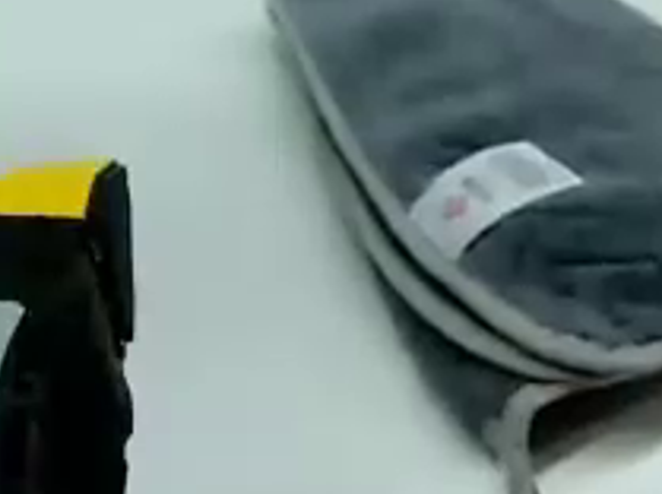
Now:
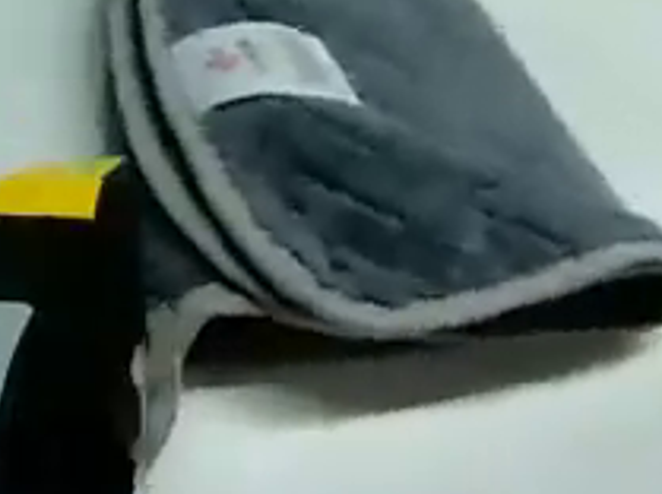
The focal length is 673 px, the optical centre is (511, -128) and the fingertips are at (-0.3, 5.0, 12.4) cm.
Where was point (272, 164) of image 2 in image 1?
[533, 269]
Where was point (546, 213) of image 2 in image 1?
out of view
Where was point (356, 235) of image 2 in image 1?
[626, 290]
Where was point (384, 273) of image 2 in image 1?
[658, 311]
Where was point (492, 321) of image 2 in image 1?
out of view
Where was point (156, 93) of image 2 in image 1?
[416, 260]
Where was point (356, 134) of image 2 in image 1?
[589, 211]
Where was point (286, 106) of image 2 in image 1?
[523, 218]
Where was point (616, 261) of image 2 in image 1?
out of view
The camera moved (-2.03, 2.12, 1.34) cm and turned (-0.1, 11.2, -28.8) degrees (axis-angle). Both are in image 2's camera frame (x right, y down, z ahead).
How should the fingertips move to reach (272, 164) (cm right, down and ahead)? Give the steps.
In image 1: (533, 269)
Lens distortion: noticeable, but triangulation still works here
With the camera's turn undone = (533, 269) rotated by (0.1, -11.2, 28.8) degrees = (203, 211)
Disparity in x = 203 - 272 = -69 px
Pixels from centre = 203 - 511 = -308 px
Depth = (focal length * move right - pixels from centre * move ahead) / disparity = (673 * (-2.03) - (-308) * 1.34) / (-69) = (-1366.19 - (-412.72)) / (-69) = -953.47 / (-69) = 13.8 cm
Right of the camera ~ -5.5 cm
Down from the camera ~ 6.8 cm
Offset = (right, down, depth) - fingertips = (-5.5, 6.8, 13.8) - (-0.3, 5.0, 12.4) = (-5.2, 1.8, 1.4) cm
Is that point where the fingertips would close? no
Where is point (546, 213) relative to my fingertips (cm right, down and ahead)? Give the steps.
In image 1: out of view, so can't triangulate
Depth by eye ~ 16.9 cm
Right of the camera ~ 1.0 cm
Down from the camera ~ 9.4 cm
Offset = (right, down, depth) - fingertips = (1.0, 9.4, 16.9) - (-0.3, 5.0, 12.4) = (1.3, 4.4, 4.5) cm
Is that point where the fingertips would close? no
